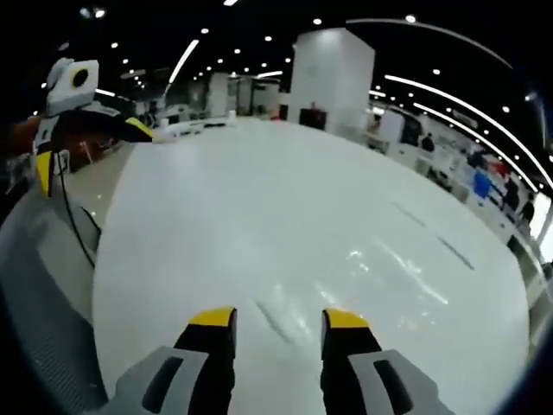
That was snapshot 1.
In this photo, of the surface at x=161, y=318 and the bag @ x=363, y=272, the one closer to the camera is the surface at x=161, y=318.
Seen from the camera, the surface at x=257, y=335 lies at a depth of 13.9 cm.
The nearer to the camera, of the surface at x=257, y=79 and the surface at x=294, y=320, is the surface at x=294, y=320.
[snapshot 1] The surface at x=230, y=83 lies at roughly 384.3 cm from the camera.
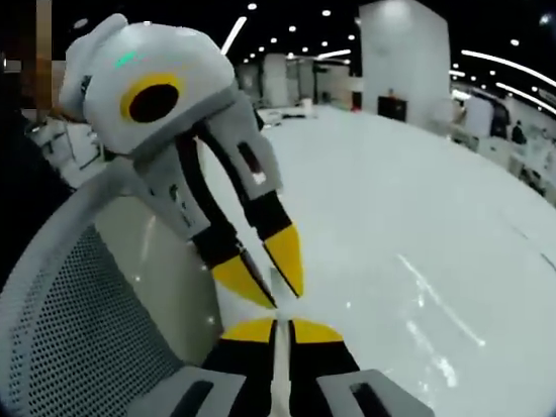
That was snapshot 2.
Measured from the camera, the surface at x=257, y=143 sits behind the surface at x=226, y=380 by 7.3 cm.
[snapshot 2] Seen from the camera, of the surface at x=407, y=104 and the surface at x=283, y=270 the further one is the surface at x=407, y=104.
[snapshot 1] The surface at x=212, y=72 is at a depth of 344.6 cm.
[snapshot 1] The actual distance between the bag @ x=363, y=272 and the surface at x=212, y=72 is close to 542.0 cm.
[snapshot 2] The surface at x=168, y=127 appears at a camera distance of 9.4 cm.
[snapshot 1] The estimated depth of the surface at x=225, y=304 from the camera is 16.1 cm.
